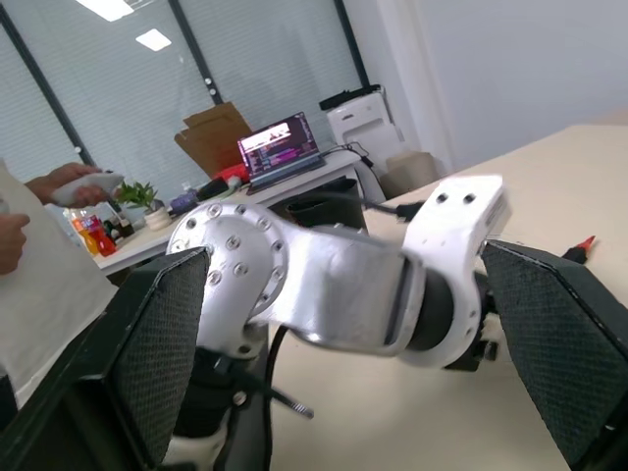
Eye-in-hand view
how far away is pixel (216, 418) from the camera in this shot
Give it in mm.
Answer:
about 206 millimeters
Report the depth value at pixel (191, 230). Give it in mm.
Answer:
about 208 millimeters
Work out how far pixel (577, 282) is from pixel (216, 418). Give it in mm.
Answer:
about 190 millimeters
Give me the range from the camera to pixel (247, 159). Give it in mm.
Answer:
about 1566 millimeters
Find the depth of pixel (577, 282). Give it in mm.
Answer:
about 70 millimeters
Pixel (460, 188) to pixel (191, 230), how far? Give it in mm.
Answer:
about 154 millimeters
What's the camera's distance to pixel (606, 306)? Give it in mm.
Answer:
about 65 millimeters
